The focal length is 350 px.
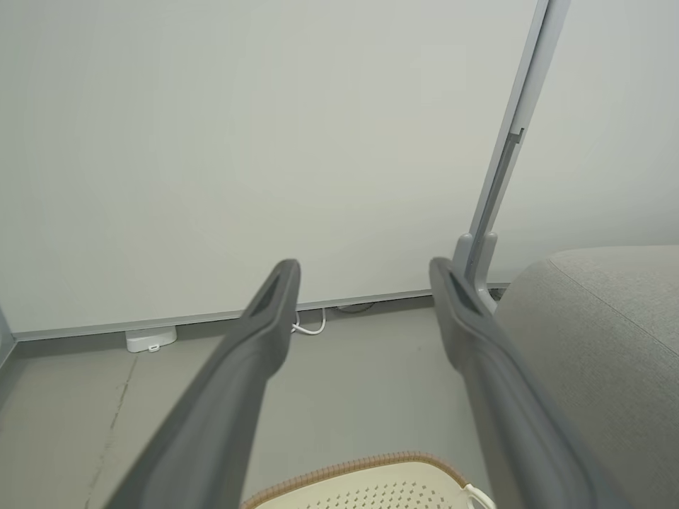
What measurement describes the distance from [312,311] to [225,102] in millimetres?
534

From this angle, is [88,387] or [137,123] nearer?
[137,123]

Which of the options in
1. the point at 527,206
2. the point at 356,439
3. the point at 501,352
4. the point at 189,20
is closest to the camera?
the point at 501,352

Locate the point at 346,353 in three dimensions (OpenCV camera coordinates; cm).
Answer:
(2.0, 22.5, 80.1)

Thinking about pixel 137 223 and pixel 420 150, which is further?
pixel 420 150

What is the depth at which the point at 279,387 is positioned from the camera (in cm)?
70.8

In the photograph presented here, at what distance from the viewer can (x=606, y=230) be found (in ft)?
3.180

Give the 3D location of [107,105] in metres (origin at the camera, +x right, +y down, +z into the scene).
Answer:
(-0.342, -0.220, 0.529)

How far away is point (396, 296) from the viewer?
0.883m

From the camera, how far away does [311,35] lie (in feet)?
1.791

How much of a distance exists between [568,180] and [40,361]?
1253 millimetres

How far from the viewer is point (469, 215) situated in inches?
32.13

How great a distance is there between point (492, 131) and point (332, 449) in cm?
70.6

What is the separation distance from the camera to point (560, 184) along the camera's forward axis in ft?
2.750

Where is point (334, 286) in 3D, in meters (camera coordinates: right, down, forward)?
(-0.008, 0.074, 0.816)

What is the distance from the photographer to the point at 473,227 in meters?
0.841

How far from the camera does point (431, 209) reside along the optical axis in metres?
0.777

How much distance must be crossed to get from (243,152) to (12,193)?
35.1 cm

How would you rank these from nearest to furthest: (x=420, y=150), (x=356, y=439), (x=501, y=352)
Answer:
(x=501, y=352), (x=356, y=439), (x=420, y=150)

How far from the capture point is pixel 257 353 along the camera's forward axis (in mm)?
78

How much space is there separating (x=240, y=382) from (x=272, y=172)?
605 mm

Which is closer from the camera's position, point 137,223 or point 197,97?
point 197,97

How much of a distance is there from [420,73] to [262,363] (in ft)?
2.191
